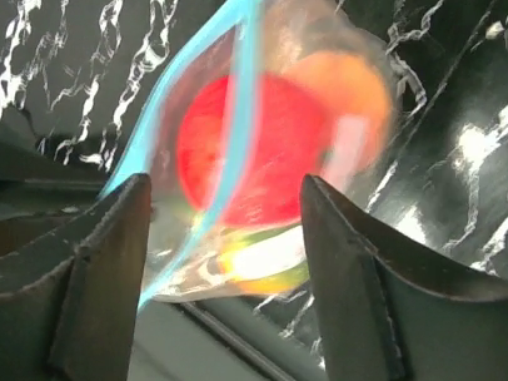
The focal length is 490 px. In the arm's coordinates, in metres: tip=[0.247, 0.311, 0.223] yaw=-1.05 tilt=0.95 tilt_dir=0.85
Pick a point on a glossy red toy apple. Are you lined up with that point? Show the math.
Glossy red toy apple: pixel (284, 153)
Where the gripper would land if lowered vertically: (302, 164)
Error right in the image ≈ -0.007 m
Error up in the image ≈ 0.005 m
Image right, in the arm's axes = (cos(yaw), sin(yaw)) = (cos(-1.05), sin(-1.05)) = (0.498, -0.867)
Image up, in the arm's axes = (-sin(yaw), cos(yaw)) = (0.867, 0.498)
Move = error right × image right + error up × image up = -0.007 × (0.498, -0.867) + 0.005 × (0.867, 0.498) = (0.001, 0.009) m
New position = tip + move = (0.247, 0.311) + (0.001, 0.009) = (0.248, 0.320) m
Length of the move = √(0.001² + 0.009²) = 0.009 m
Lined up (within 0.02 m)? 0.009 < 0.02, so yes
